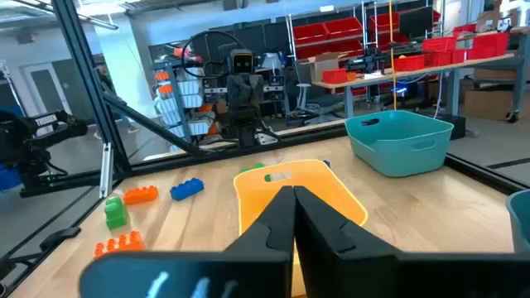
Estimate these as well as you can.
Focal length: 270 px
Q: What three-part shift, in the hand's frame, reaches the orange block at (129, 243), in centimetres?
A: left 21; down 21; forward 22
Q: how far forward along the tool axis is the yellow bin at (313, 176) relative to the finger tips
Report lengths in centimetres. Digits only.
A: 27
Q: Determine the left-right offset of the yellow bin from the fingertips. Report lengths in centimetres.
A: right 6
